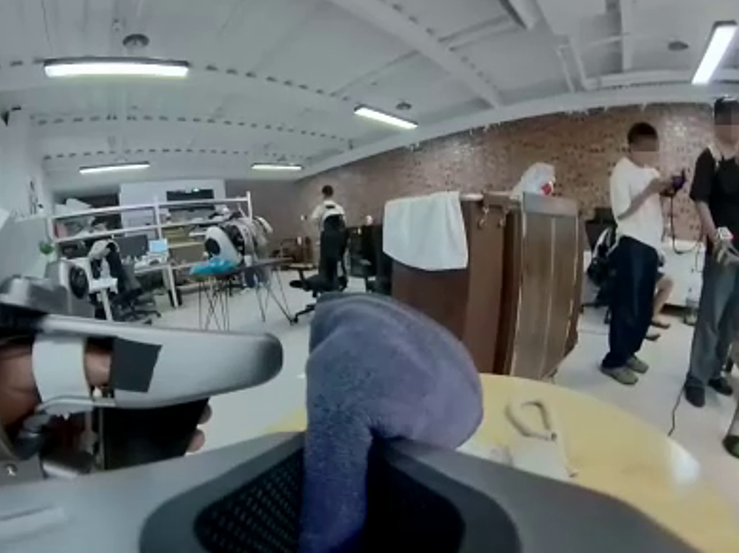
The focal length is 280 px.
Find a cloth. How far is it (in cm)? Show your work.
Position in the image: (423, 230)
Edge pixels: (425, 196), (425, 269)
Span in pixels = 269 - 196 = 73 px
Real span ~ 23.7 cm
Depth = focal length * real span / span in pixels = 280 * 23.7 / 73 = 90.9 cm
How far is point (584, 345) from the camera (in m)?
1.819
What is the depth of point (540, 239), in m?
1.013
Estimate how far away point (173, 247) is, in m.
4.695
